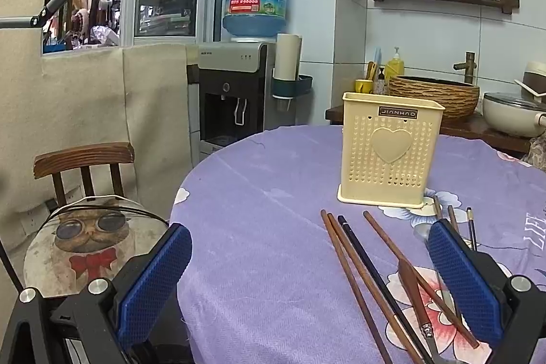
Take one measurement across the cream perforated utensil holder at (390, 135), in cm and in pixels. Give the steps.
Real size ≈ 12.9 cm
Edges: (343, 147), (433, 154)
Apparent size = √((433 - 343)² + (154 - 147)²) = 90 px
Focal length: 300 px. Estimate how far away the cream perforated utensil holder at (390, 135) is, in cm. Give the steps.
Depth = focal length · real size / apparent size = 300 · 12.9 / 90 = 43.0 cm
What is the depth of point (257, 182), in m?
0.477
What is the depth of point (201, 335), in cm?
20.0
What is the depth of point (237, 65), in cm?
102.3
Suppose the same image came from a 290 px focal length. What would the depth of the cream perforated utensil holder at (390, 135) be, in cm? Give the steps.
Depth = focal length · real size / apparent size = 290 · 12.9 / 90 = 41.6 cm
